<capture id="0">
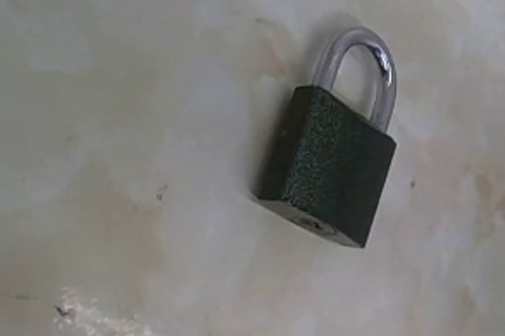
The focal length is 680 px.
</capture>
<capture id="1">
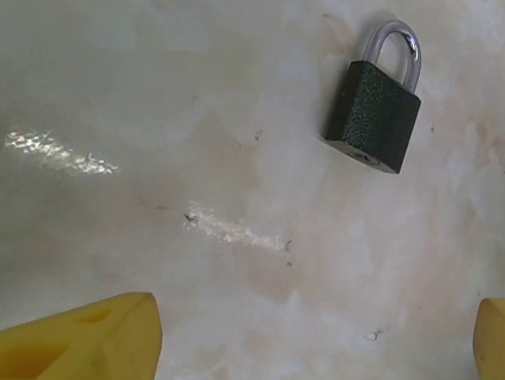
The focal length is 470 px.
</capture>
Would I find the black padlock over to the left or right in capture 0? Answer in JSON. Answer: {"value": "right"}
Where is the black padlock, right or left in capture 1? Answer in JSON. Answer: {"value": "right"}
